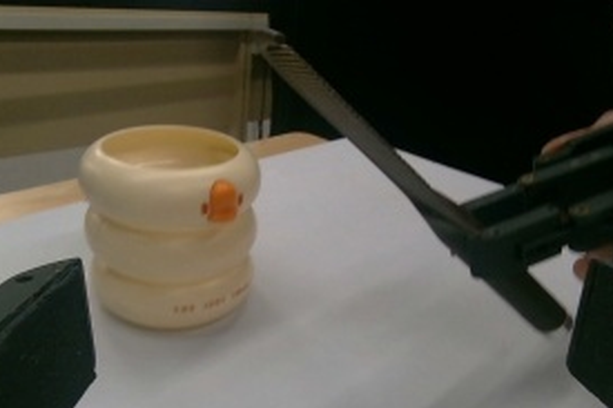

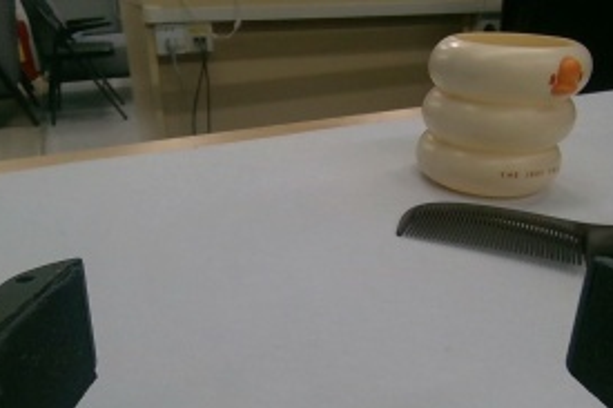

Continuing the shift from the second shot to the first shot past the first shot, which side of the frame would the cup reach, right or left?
left
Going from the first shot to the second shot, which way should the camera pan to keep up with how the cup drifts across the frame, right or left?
right
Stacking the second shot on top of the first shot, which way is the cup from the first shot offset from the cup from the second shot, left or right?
left
